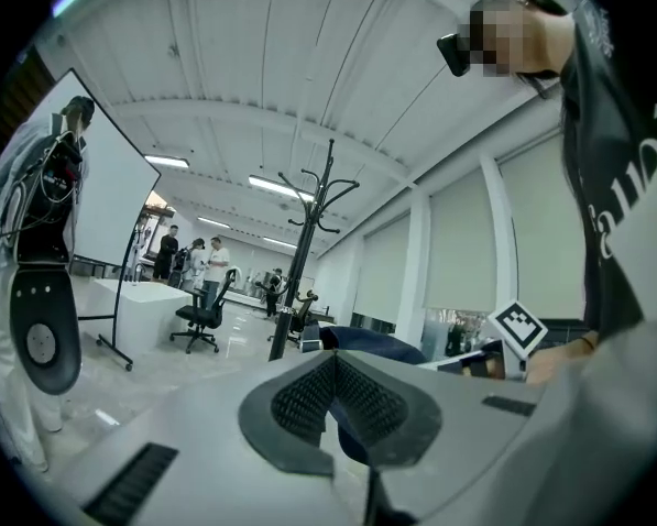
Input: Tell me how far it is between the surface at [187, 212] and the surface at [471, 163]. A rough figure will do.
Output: 691 centimeters
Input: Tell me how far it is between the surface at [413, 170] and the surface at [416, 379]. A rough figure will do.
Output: 240 centimeters
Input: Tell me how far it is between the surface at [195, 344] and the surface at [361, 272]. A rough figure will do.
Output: 313 centimeters
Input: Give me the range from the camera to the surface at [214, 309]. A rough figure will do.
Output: 190 centimeters
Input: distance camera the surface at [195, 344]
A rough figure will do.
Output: 177 centimeters
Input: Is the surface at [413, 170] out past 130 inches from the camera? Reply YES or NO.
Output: NO
